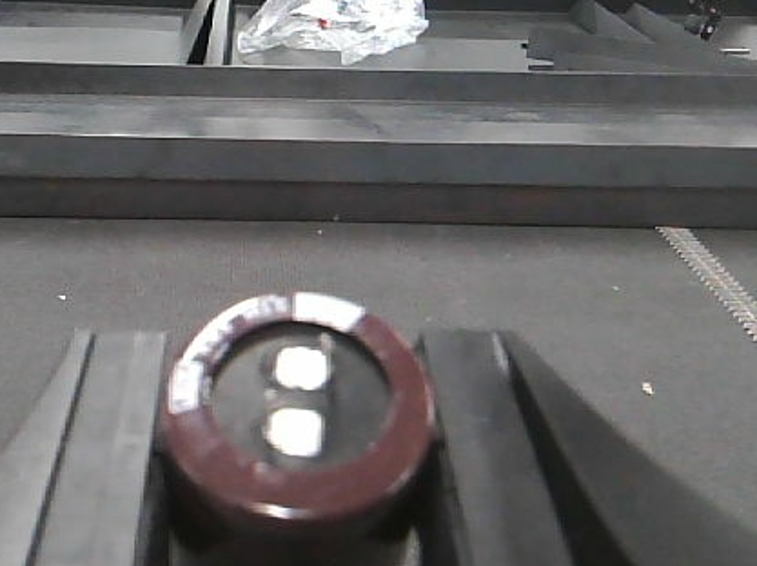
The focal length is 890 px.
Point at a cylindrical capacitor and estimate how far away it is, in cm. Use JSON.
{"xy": [298, 409], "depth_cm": 9.0}
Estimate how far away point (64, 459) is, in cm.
8.6
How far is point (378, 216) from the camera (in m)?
0.755
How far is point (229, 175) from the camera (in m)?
0.731
